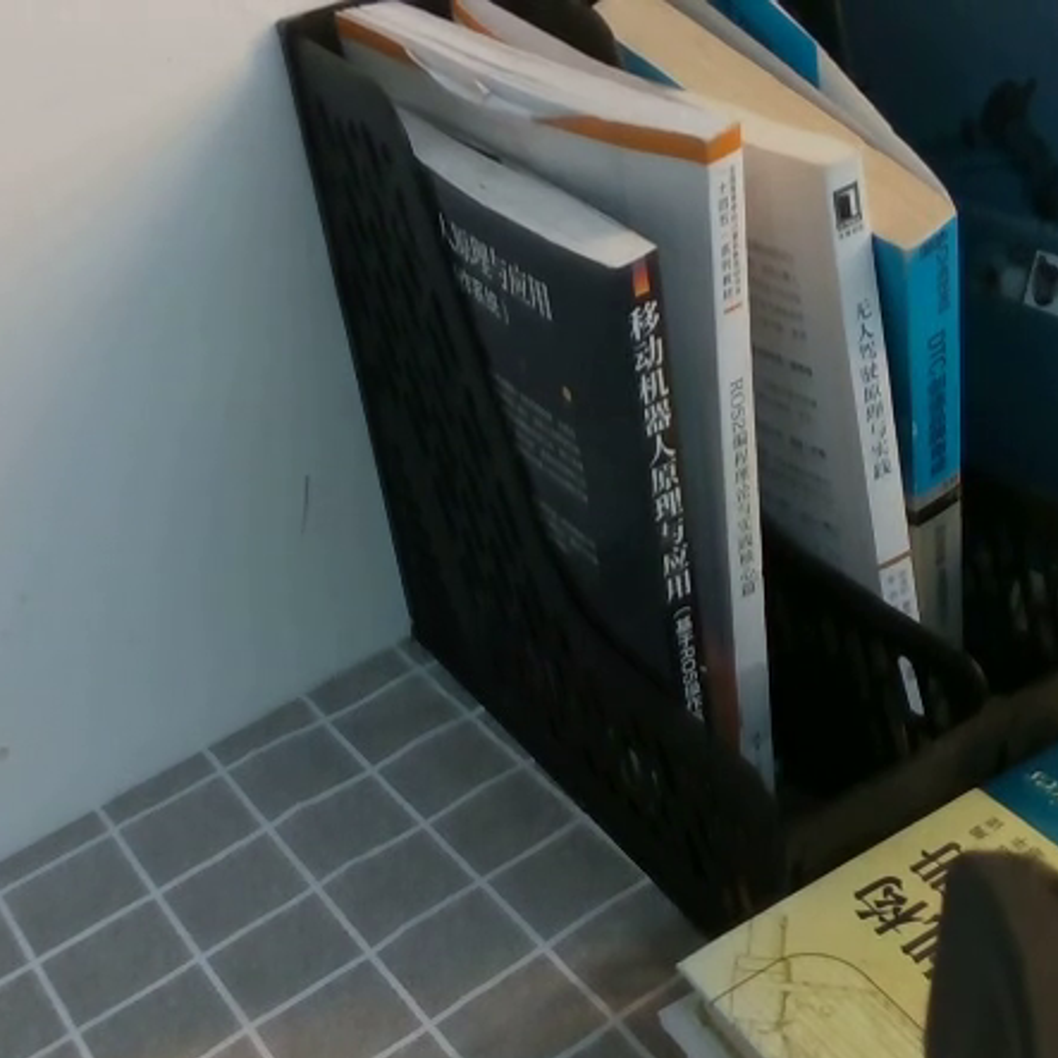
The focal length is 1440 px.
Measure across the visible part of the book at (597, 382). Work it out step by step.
Actual span ≈ 16.6 cm
Opposite edges: (523, 172), (702, 681)
Span in the image = sqrt((702 - 523)^2 + (681 - 172)^2) = 540 px
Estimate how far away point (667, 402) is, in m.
0.40
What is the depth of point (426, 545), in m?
0.59
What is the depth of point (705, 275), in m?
0.38
